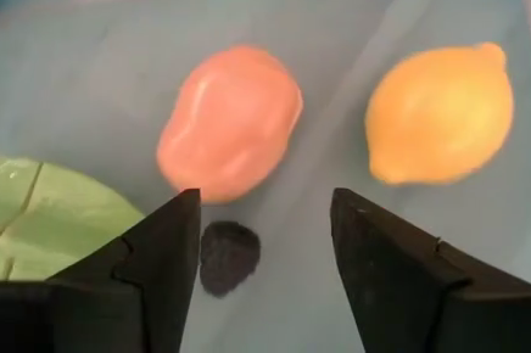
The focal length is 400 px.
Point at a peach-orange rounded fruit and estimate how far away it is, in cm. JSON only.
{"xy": [229, 122], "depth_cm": 12.0}
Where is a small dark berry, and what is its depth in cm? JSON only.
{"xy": [229, 256], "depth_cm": 14.7}
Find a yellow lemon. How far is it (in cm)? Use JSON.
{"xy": [439, 112], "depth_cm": 11.7}
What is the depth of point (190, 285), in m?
0.090
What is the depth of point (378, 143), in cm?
12.7
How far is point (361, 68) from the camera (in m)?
0.162
